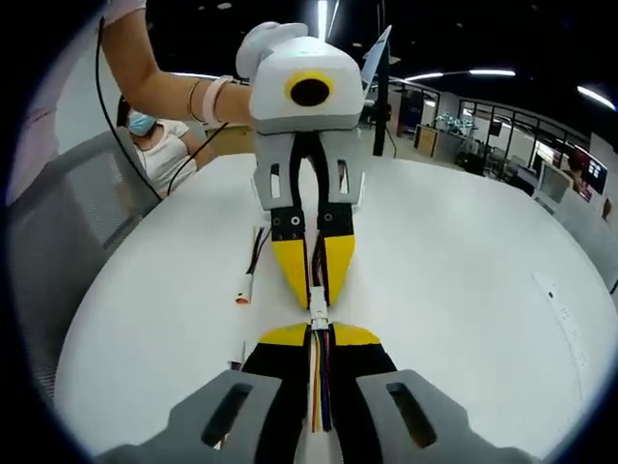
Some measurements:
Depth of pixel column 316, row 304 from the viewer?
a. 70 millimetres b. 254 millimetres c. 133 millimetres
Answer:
c
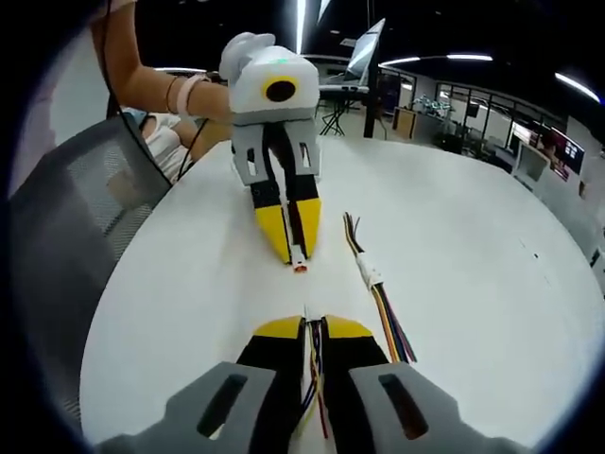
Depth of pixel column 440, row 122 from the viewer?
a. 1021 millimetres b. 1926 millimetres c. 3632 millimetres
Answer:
c
